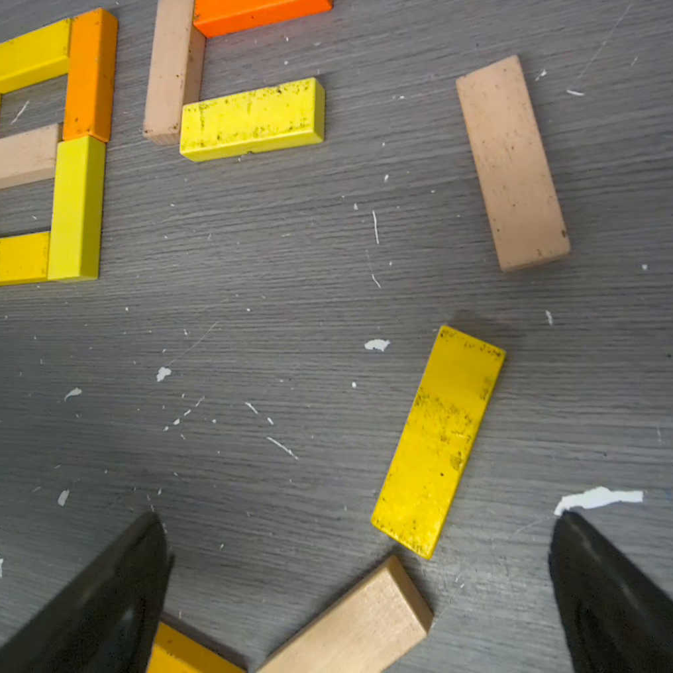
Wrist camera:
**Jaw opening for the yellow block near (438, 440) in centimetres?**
Around 3.1 cm

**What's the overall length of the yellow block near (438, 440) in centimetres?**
Around 9.2 cm

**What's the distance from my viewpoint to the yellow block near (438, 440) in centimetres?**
Around 19.7 cm

